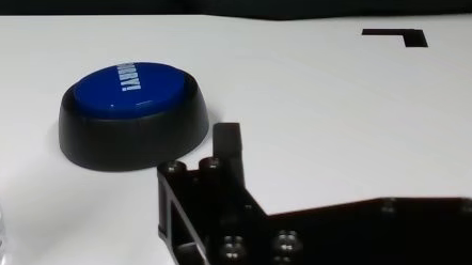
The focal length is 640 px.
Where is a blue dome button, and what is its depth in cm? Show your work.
Location: (135, 90)
Edge pixels: (75, 98), (184, 83)
Span in the image = sqrt((184 - 75)^2 + (98 - 83)^2) = 110 px
True span ≈ 6.2 cm
Distance from the camera = focal length * true span / span in the image = 640 * 6.2 / 110 = 36.1 cm
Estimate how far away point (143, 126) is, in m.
0.34
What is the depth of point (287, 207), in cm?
30.6
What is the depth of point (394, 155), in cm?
34.5
